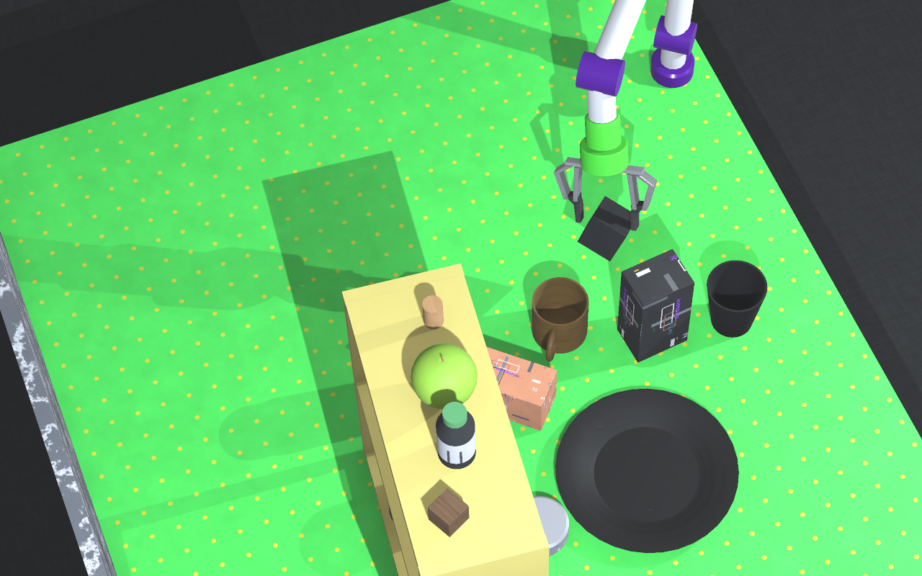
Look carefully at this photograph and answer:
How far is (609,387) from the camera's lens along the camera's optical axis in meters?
3.339

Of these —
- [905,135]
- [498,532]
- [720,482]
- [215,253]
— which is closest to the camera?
[498,532]

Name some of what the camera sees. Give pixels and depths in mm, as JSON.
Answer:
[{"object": "cylinder", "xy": [433, 312], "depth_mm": 2836}, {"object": "mug", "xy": [560, 315], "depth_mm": 3401}]

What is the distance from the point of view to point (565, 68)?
3.648m

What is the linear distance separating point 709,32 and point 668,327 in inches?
51.74

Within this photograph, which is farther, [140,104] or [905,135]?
[905,135]

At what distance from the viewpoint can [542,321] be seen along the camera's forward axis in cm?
330.9

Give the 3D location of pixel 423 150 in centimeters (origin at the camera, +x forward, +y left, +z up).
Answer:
(357.0, 6.0, 22.1)

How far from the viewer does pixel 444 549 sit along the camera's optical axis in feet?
8.897

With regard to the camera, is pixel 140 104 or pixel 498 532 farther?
pixel 140 104

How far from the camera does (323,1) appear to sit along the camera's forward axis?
4.541m

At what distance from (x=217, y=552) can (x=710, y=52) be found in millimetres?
1731

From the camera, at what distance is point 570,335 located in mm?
3329

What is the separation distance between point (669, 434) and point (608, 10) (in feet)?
2.631

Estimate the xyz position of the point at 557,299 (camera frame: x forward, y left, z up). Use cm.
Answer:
(339.4, -14.7, -1.8)

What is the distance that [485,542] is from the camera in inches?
106.89

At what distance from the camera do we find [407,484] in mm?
2758

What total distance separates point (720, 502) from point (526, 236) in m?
0.546
